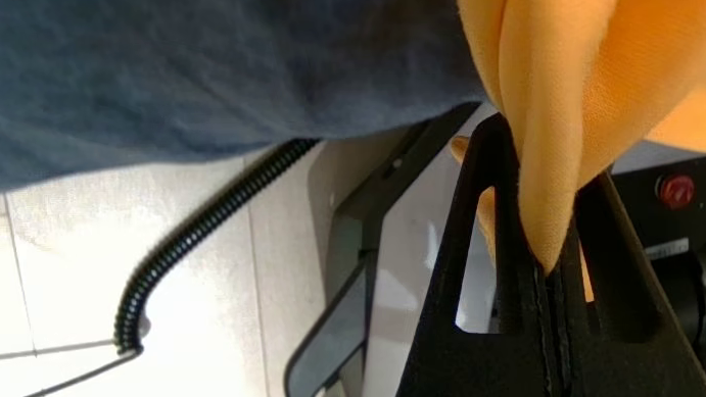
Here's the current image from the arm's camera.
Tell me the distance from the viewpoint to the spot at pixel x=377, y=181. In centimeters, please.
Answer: 48.5 cm
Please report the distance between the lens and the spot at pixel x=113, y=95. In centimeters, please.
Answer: 11.5 cm
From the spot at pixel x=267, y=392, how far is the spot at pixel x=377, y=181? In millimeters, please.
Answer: 360 mm
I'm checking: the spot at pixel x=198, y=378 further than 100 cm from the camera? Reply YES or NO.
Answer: NO
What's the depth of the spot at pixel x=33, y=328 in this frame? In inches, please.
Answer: 26.8 in
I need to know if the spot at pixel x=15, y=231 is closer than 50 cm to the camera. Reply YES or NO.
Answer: NO
